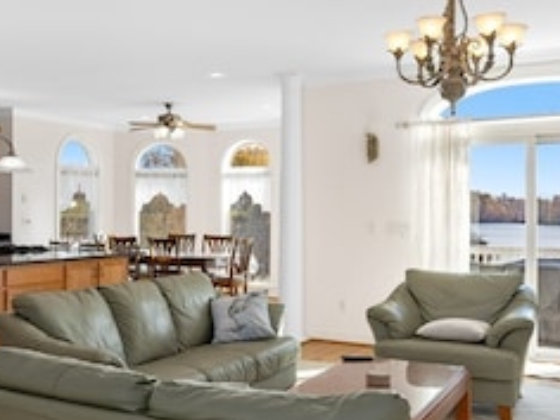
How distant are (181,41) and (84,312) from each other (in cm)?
275

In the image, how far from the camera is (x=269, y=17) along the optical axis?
5126 millimetres

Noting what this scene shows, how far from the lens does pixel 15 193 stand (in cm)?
937

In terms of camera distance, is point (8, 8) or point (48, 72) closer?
point (8, 8)

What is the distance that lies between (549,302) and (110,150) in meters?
7.00

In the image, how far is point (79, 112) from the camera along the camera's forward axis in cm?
975

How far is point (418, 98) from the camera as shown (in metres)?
7.02

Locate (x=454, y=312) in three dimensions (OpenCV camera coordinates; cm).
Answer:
(127, 77, 547)

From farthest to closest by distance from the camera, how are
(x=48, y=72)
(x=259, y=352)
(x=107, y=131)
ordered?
(x=107, y=131) → (x=48, y=72) → (x=259, y=352)

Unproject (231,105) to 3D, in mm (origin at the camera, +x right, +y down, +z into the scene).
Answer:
(-672, -1358, 9364)

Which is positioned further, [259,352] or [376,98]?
[376,98]

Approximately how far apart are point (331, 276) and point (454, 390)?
12.1 ft

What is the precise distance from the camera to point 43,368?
2.07 m

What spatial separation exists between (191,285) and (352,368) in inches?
52.0

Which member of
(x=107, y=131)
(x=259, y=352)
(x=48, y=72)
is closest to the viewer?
(x=259, y=352)

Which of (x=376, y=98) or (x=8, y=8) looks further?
(x=376, y=98)

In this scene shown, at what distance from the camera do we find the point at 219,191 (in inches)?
436

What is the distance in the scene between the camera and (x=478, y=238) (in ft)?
22.8

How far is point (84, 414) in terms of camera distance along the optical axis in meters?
1.94

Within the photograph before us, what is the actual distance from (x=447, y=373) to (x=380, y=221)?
3.24m

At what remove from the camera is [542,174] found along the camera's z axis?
22.0 ft

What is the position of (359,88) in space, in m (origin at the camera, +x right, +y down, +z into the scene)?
(0.77, -1.21, 7.33)

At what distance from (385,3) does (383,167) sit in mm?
2594
